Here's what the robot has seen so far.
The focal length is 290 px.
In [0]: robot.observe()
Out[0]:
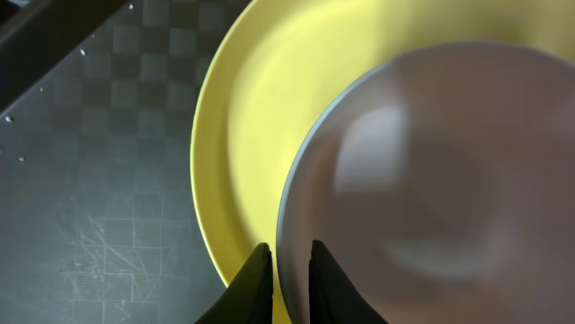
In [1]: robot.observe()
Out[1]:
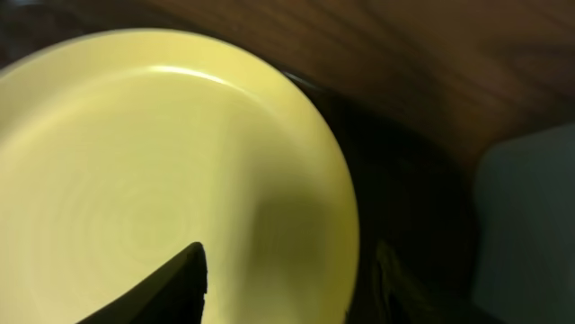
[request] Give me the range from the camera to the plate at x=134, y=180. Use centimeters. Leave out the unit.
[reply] 14.2
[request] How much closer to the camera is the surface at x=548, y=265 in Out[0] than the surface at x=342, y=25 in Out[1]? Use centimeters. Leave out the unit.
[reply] 8.0
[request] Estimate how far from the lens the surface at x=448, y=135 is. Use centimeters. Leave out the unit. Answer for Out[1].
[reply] 17.5
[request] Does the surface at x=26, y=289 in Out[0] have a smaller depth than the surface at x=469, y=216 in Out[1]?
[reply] yes
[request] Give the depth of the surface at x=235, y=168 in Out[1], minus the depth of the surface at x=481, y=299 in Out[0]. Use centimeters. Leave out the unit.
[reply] 3.6
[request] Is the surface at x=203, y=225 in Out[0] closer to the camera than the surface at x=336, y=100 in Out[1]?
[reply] yes
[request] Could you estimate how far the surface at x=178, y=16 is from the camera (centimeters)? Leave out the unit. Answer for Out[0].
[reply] 13.2
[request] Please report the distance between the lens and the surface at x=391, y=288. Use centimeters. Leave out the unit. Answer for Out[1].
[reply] 7.8
